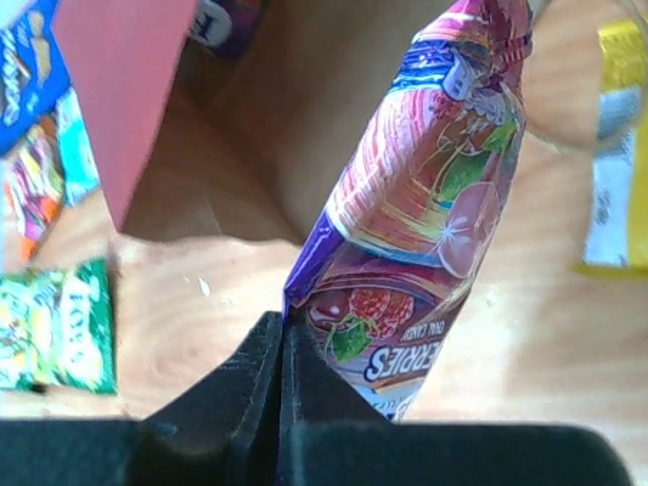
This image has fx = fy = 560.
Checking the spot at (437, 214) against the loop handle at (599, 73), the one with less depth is the spot at (437, 214).
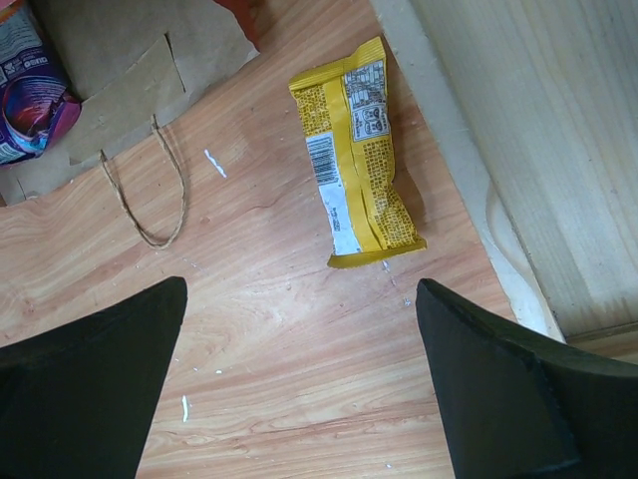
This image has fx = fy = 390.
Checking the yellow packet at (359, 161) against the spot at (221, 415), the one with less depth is the yellow packet at (359, 161).
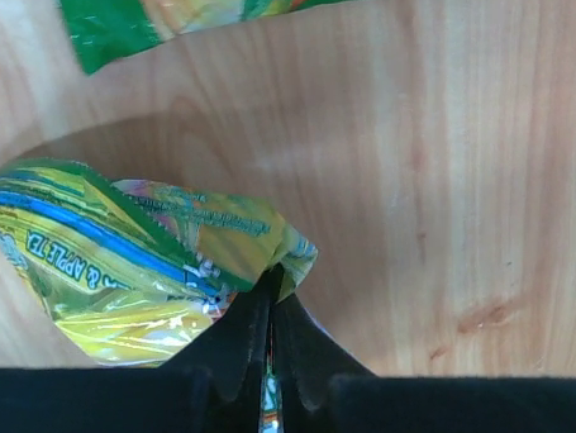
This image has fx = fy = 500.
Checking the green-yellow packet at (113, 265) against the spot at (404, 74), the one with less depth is the green-yellow packet at (113, 265).
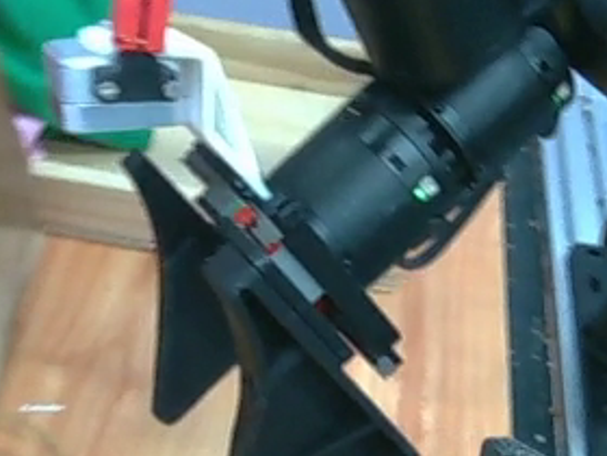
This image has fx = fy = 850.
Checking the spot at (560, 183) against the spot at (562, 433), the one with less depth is the spot at (562, 433).
